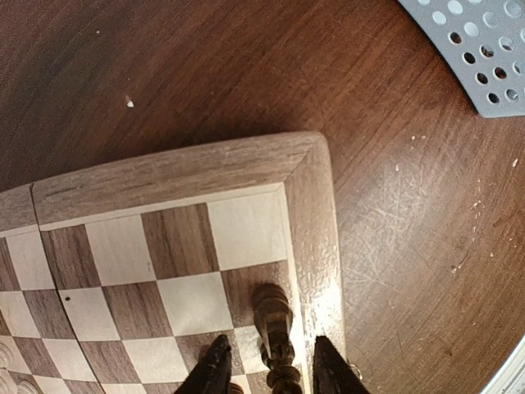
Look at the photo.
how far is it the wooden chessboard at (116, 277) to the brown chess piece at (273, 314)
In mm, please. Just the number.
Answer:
74
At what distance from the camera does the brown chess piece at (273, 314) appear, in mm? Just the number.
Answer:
103
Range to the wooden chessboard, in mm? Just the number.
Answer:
111
